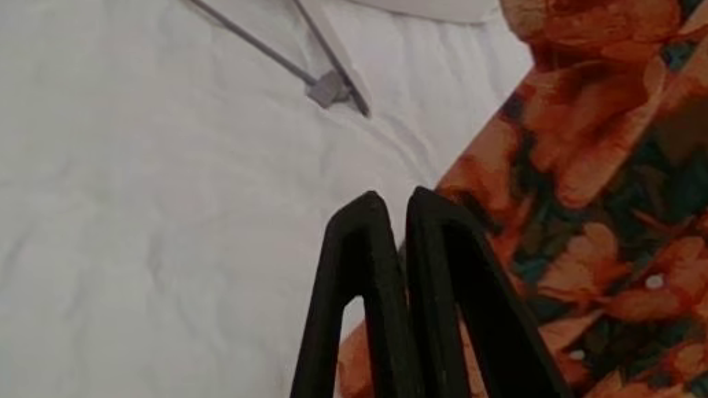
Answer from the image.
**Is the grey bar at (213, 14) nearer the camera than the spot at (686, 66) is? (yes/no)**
no

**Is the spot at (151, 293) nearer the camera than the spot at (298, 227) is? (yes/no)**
yes

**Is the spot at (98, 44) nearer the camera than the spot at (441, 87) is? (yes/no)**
yes

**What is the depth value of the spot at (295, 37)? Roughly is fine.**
112cm

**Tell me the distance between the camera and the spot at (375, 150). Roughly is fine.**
103cm

